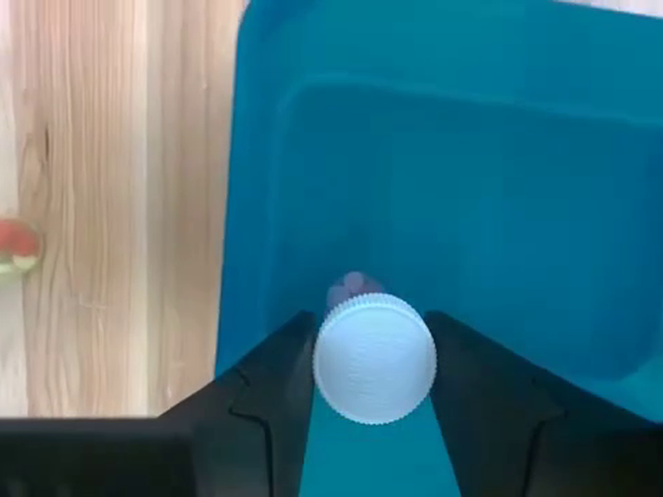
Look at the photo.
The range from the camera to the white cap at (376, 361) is 91 millimeters.
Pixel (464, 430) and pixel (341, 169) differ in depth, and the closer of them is pixel (464, 430).
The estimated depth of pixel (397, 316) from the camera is 91 millimeters.
